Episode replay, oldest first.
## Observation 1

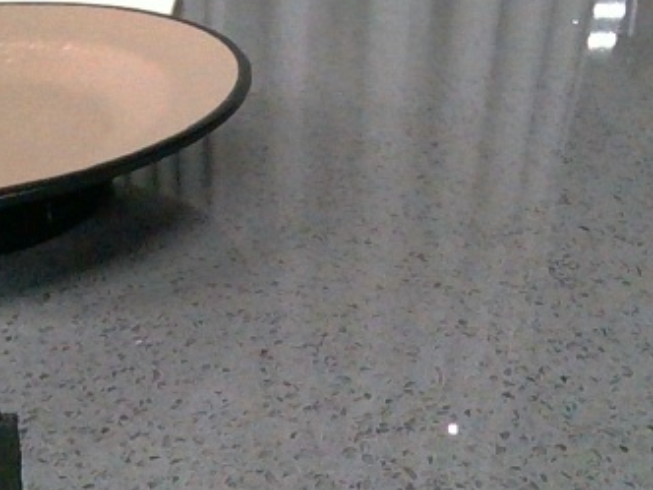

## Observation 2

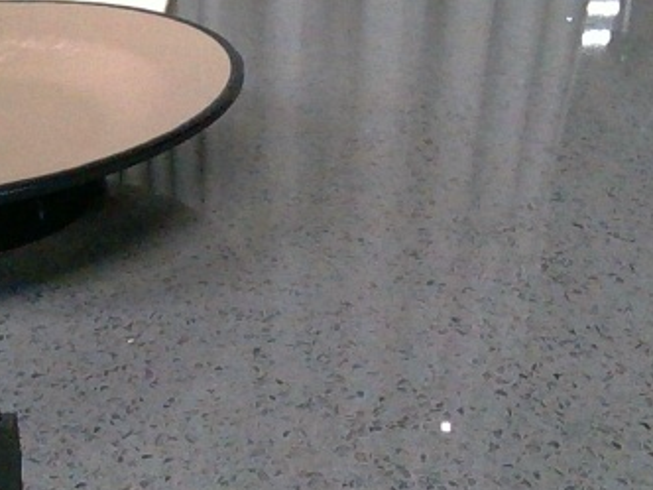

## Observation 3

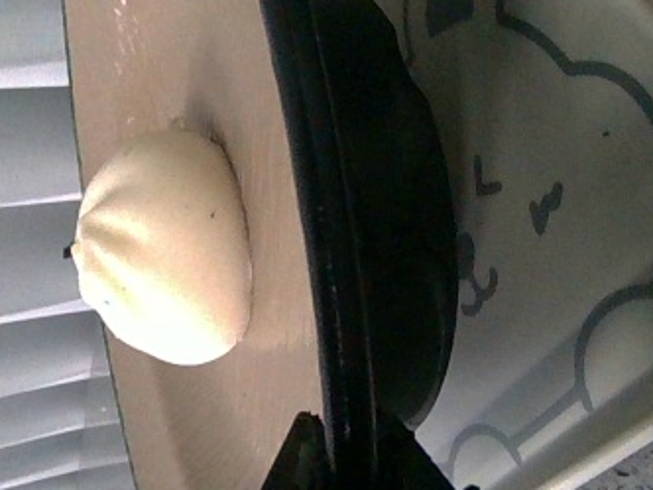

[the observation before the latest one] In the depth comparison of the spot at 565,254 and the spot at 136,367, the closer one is the spot at 136,367.
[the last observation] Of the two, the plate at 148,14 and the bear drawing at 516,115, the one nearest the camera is the bear drawing.
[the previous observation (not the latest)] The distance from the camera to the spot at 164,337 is 0.224 m.
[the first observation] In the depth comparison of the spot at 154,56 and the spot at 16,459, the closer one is the spot at 16,459.
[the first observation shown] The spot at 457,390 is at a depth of 0.213 m.
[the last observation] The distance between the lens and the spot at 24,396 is 0.769 m.
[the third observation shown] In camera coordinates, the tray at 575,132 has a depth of 0.131 m.
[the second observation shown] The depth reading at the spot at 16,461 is 0.095 m.
